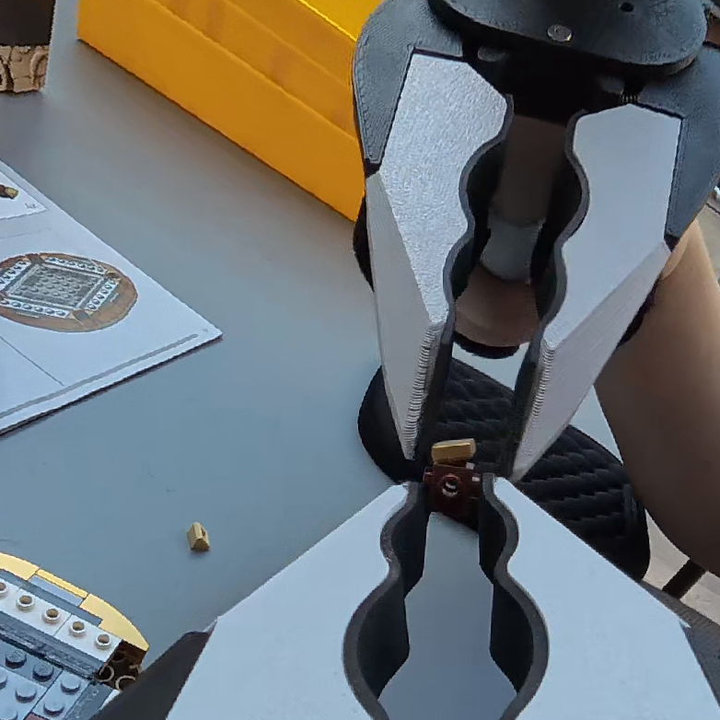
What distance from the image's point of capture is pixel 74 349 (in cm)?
34.7

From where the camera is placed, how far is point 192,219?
485mm

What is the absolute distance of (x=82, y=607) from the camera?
0.227 metres

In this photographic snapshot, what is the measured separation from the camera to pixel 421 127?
187 millimetres

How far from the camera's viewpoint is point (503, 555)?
4.19 inches

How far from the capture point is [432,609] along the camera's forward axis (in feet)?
1.014

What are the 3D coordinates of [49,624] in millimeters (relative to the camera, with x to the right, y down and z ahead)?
(-89, 79, 217)

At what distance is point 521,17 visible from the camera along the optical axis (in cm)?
20.5

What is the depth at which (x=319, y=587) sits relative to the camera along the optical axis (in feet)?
0.328

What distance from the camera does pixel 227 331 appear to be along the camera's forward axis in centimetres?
40.9
